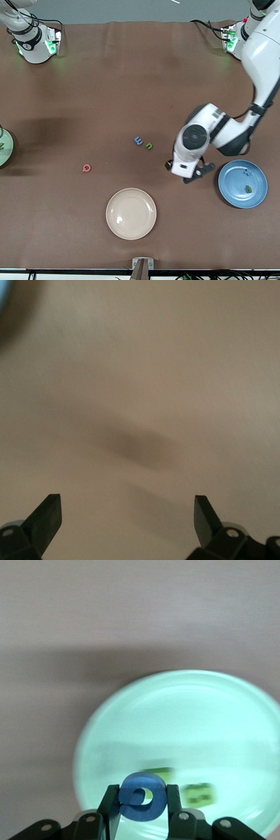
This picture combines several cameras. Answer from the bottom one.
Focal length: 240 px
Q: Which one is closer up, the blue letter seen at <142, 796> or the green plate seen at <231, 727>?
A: the blue letter
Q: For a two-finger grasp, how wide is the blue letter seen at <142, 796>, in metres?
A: 0.030 m
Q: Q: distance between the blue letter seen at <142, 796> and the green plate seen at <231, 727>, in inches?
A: 4.5 in
